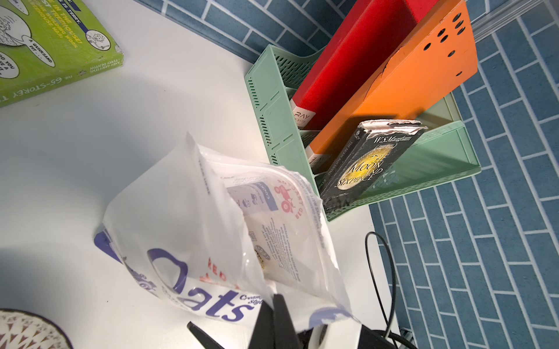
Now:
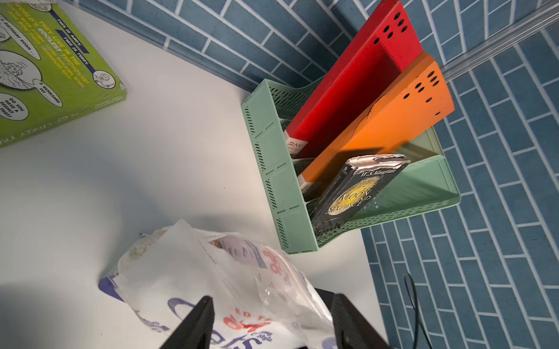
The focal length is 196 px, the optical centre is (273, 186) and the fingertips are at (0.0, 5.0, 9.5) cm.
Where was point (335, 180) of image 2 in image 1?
[346, 147]
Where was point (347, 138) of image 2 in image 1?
[359, 100]
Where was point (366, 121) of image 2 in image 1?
[381, 78]
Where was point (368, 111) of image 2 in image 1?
[383, 67]
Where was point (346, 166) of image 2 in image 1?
[358, 130]
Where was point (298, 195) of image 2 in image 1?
[306, 167]
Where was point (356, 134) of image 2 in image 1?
[369, 95]
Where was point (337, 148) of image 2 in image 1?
[348, 113]
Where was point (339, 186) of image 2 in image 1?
[350, 153]
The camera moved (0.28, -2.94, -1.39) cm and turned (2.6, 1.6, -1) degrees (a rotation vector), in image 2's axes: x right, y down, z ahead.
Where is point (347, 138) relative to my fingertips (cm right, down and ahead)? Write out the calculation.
Same point in image 1: (359, 100)
Lens distortion: small, but non-square pixels can throw off triangulation
Depth by eye: about 29.9 cm
Right of the camera: about 11.3 cm
Down from the camera: about -7.0 cm
Offset = (right, down, depth) - fingertips = (11.3, -7.0, 29.9) - (0.0, 5.0, 9.5) = (11.3, -12.0, 20.4) cm
Between the fingers? no
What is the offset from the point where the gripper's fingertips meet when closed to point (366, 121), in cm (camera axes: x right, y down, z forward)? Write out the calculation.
Same point in image 1: (381, 78)
Lens distortion: small, but non-square pixels can throw off triangulation
Depth by eye: about 27.9 cm
Right of the camera: about 13.3 cm
Down from the camera: about -8.8 cm
Offset = (right, down, depth) - fingertips = (13.3, -8.8, 27.9) - (0.0, 5.0, 9.5) = (13.3, -13.8, 18.4) cm
Between the fingers? no
